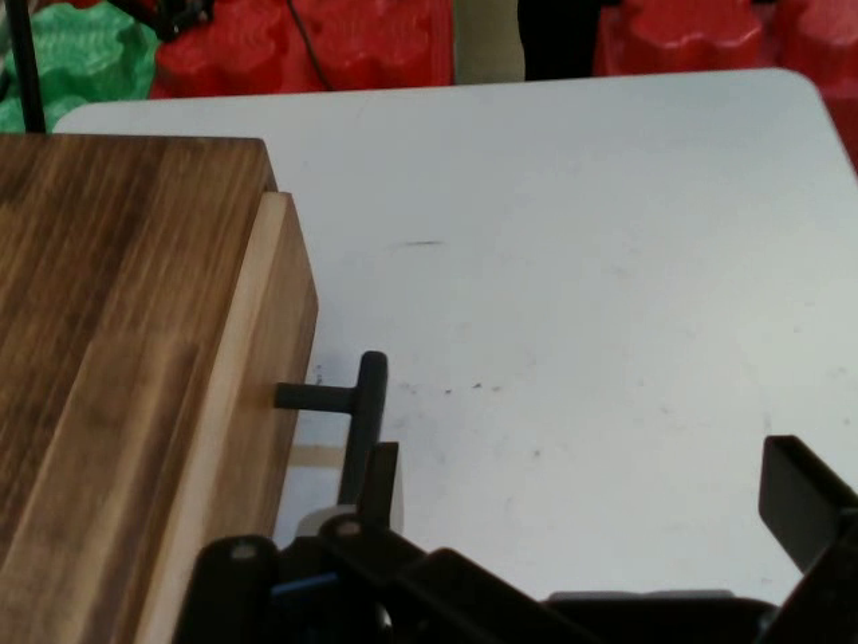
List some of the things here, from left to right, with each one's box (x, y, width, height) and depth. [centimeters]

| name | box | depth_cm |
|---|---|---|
| wooden drawer box | [0, 136, 316, 508] | 36.5 |
| red plastic block | [150, 0, 303, 98] | 89.8 |
| red plastic block | [594, 0, 264, 169] | 82.3 |

